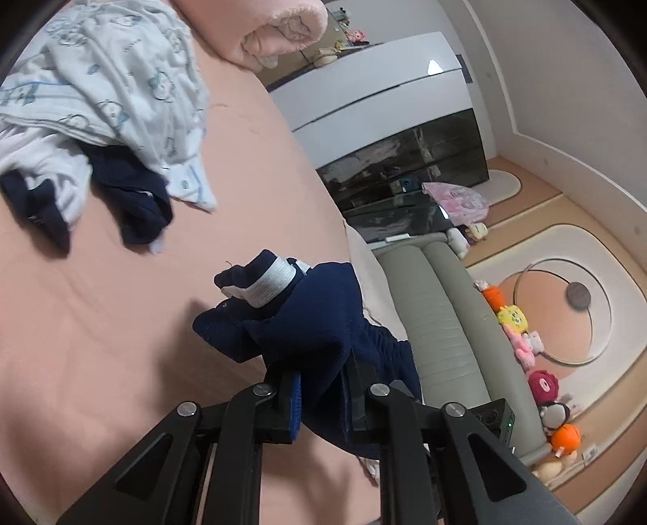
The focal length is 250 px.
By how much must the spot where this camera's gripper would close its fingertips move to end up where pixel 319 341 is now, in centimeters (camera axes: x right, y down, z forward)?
(0.0, -1.0, -4.3)

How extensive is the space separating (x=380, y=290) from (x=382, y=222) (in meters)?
1.294

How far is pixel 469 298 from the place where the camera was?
3.678 ft

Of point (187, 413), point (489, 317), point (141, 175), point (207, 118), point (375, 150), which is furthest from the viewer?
point (375, 150)

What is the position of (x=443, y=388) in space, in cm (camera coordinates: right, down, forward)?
(50.9, 47.0, 83.9)

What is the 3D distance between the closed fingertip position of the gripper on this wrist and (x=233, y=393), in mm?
118

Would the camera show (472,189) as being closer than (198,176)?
No

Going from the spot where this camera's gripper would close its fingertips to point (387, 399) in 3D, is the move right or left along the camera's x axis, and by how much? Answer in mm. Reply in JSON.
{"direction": "right", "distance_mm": 22}

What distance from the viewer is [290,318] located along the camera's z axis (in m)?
0.090

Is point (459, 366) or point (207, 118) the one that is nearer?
point (207, 118)

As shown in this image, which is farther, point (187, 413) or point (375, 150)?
point (375, 150)

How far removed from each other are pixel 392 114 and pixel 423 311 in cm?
144.7

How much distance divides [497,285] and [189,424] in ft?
5.300

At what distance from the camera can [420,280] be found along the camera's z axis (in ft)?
4.266

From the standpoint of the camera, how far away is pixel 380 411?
0.069m

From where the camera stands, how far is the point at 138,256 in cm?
15.2

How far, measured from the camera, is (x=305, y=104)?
1470 millimetres

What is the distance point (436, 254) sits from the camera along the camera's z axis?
1432 mm

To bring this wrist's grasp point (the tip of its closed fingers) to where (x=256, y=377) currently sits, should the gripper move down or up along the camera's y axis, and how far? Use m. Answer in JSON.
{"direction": "down", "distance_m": 0.070}

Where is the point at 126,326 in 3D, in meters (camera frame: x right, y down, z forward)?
(-0.127, 0.035, 0.122)

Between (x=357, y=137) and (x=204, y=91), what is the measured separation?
1722mm

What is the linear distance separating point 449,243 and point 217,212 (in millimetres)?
1568

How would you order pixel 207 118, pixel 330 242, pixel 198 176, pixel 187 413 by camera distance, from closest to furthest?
pixel 187 413, pixel 198 176, pixel 207 118, pixel 330 242

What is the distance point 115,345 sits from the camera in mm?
109

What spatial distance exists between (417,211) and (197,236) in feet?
7.354

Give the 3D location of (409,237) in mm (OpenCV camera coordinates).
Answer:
(590, -243, 1542)

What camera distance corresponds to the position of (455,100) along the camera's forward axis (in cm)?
137.8
